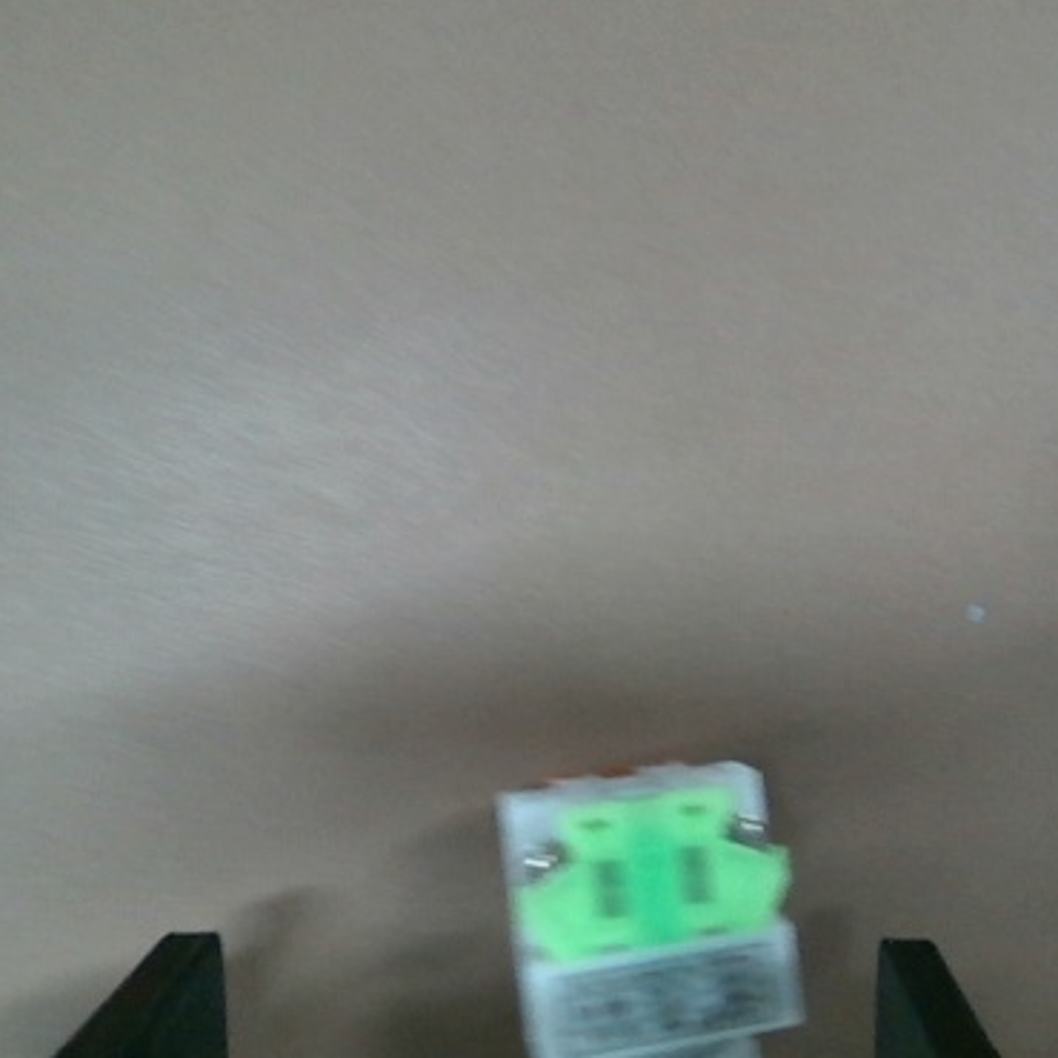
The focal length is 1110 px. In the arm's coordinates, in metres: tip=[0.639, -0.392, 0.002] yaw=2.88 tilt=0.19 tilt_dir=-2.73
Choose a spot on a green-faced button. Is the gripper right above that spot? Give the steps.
Green-faced button: at (650, 890)
Going straight down, the gripper lands at: (554, 963)
Gap right in the image ≈ 0.013 m
Gap up in the image ≈ 0.012 m
Image right, in the arm's axes = (cos(yaw), sin(yaw)) = (cos(2.88), sin(2.88)) = (-0.966, 0.259)
Image up, in the arm's axes = (-sin(yaw), cos(yaw)) = (-0.259, -0.966)
Move = gap right × image right + gap up × image up = 0.013 × (-0.966, 0.259) + 0.012 × (-0.259, -0.966) = (-0.016, -0.008) m
Target = tip + move = (0.639, -0.392) + (-0.016, -0.008) = (0.623, -0.400) m
Length of the move = √((-0.016)² + (-0.008)²) = 0.018 m
Lined up (within 0.02 m)? 0.018 < 0.02, so yes
